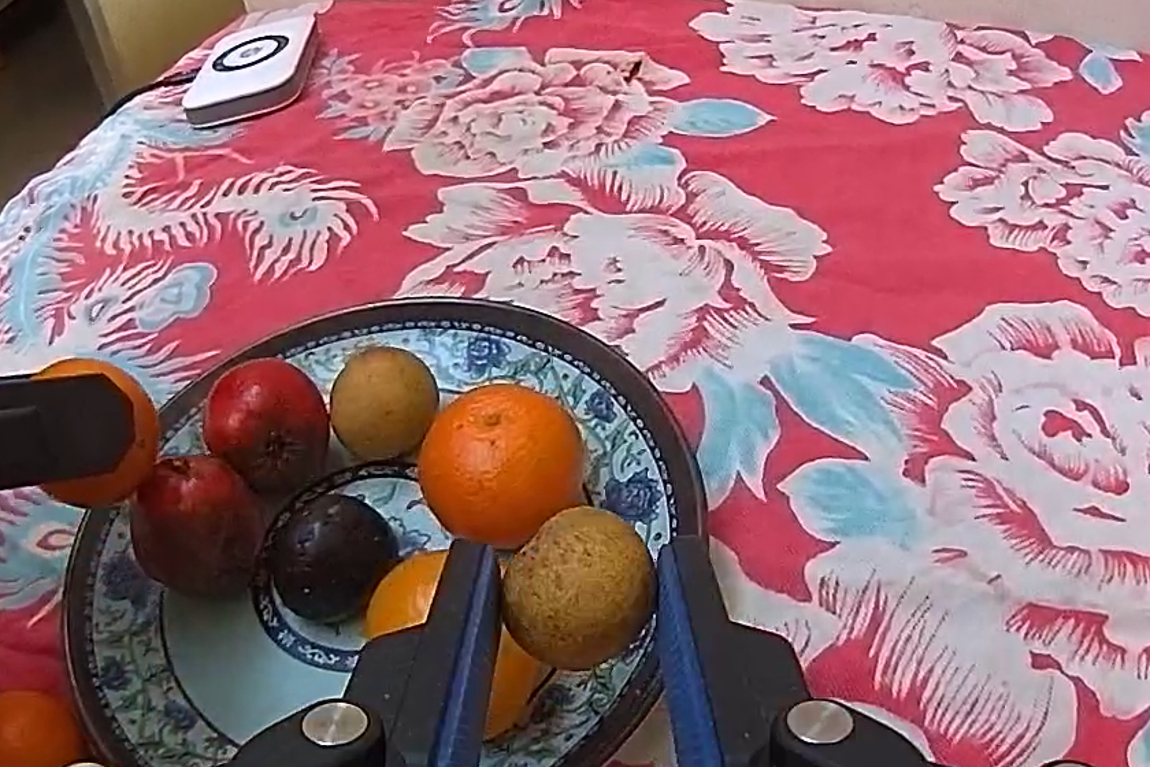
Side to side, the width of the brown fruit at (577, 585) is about 2.0 cm.
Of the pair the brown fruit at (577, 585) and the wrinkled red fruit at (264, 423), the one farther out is the wrinkled red fruit.
